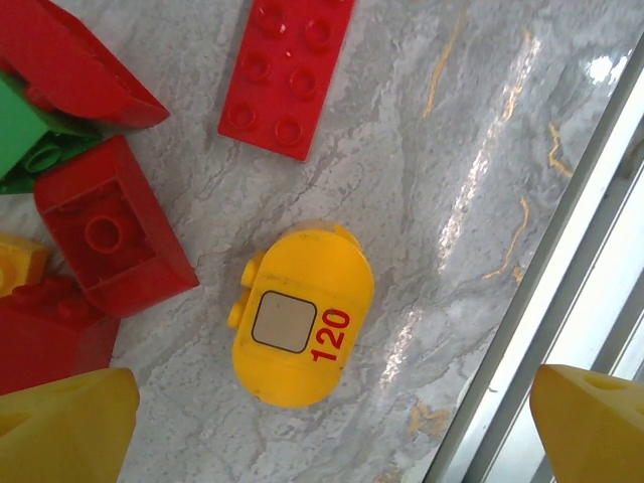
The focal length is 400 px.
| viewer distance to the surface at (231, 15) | 14cm. |
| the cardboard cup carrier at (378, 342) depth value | Not visible. |
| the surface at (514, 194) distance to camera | 15cm. |
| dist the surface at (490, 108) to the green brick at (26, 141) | 16cm. |
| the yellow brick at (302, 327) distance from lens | 13cm. |
